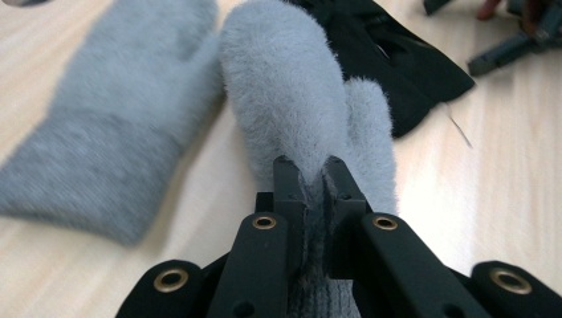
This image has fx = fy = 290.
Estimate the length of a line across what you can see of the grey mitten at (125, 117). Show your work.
True span ≈ 8.1 cm
Edges: (61, 81), (184, 151)
Apparent span = √((184 − 61)² + (151 − 81)²) = 142 px
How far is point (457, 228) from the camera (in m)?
0.180
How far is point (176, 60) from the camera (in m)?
0.195
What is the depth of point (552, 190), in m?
0.199
